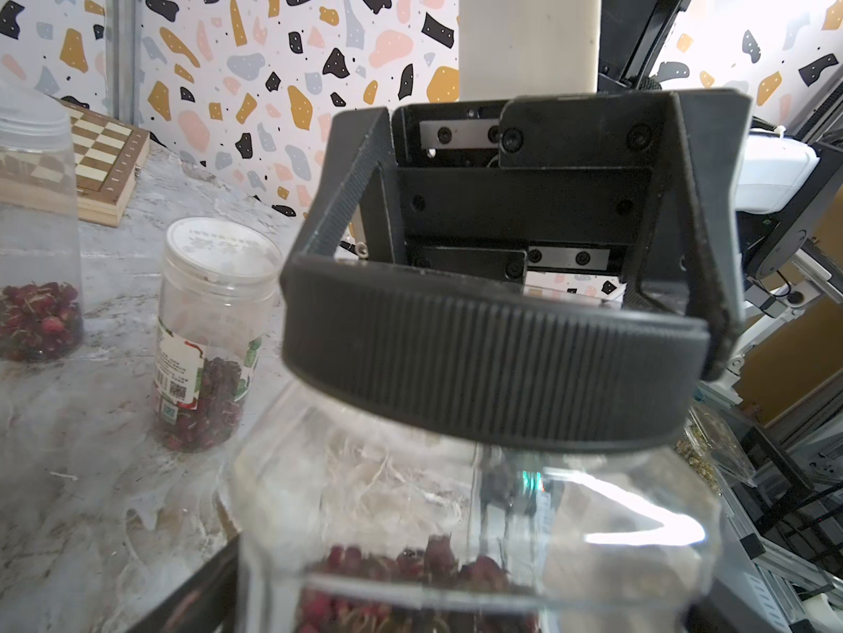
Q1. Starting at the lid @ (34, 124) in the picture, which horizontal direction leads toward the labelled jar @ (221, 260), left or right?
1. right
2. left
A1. 1

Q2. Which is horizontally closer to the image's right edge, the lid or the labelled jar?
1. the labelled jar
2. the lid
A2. 1

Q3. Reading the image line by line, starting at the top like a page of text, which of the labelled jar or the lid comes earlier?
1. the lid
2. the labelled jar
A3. 1

